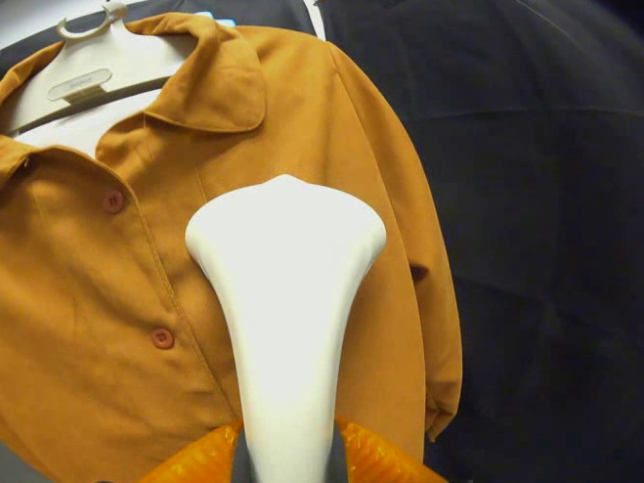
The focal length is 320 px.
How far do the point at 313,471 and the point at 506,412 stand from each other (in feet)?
2.44

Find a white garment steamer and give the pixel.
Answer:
[285, 308]

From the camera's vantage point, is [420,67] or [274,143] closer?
[274,143]

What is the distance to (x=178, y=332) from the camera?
0.611ft

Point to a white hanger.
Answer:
[100, 64]

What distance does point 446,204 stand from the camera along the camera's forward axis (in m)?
0.70

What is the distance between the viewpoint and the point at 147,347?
0.18m

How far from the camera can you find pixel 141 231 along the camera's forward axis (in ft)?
0.57

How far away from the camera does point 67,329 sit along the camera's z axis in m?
0.16

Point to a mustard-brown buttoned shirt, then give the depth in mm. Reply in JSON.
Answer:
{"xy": [70, 288], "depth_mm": 159}

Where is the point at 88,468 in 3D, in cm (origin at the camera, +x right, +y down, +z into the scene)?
(-19.6, 21.4, 14.4)

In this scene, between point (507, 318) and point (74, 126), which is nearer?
point (74, 126)

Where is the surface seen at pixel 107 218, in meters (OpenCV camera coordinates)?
(-0.129, -0.021, 0.165)

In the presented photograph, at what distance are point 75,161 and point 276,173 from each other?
0.13 metres

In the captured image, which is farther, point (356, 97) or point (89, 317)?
point (356, 97)

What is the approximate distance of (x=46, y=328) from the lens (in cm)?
15.1

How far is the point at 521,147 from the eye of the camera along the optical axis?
0.50 m

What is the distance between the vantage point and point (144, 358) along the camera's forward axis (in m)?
0.18

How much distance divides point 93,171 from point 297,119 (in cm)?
14.0

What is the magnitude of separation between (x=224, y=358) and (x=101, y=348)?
0.09 m

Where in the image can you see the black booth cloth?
[588,259]
